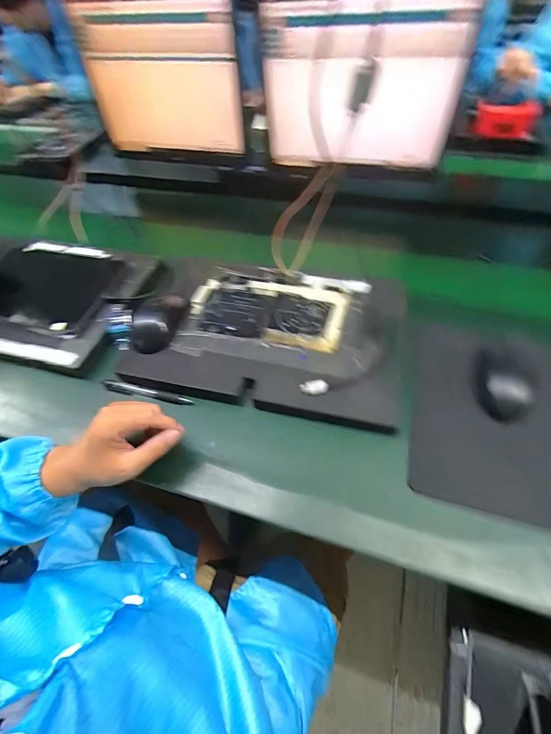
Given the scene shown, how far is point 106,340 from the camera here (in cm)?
48.7

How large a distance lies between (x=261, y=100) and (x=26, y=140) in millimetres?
805

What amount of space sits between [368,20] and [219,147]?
14.10 inches

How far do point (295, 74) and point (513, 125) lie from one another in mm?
595

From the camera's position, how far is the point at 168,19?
22.35 inches

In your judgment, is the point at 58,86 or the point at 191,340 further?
the point at 58,86

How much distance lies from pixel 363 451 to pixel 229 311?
0.279 metres

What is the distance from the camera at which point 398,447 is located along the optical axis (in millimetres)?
390

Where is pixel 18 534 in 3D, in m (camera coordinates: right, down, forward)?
(-0.269, 0.176, 0.349)

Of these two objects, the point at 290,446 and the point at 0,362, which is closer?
the point at 290,446

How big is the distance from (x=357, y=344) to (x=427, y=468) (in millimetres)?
176

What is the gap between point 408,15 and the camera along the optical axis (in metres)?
0.492

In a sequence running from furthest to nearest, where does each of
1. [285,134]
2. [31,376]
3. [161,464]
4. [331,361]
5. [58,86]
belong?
[58,86] → [285,134] → [31,376] → [331,361] → [161,464]

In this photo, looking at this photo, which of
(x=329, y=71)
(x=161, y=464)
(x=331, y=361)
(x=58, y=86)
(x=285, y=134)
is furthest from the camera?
(x=58, y=86)

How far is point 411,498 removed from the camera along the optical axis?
362 millimetres

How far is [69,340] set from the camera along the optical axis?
48.6cm

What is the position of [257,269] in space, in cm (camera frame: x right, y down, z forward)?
(-3.1, -16.3, 55.6)

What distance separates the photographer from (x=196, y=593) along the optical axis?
16.09 inches

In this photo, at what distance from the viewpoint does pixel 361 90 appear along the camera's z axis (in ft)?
1.187

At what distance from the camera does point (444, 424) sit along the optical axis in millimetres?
408

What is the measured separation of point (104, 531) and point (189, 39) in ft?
2.706

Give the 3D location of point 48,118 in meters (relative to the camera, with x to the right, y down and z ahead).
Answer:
(-0.803, -0.879, 1.180)

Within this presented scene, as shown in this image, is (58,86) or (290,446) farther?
(58,86)
